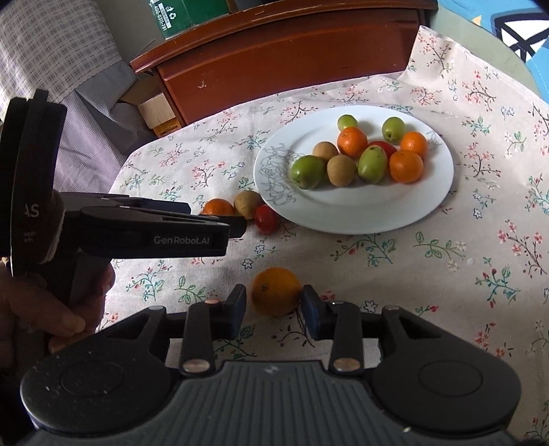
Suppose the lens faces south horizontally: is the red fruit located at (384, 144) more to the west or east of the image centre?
West
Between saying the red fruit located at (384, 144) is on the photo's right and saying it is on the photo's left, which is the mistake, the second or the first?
The second
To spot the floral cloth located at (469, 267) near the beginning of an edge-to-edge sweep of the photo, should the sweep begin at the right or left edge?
Right
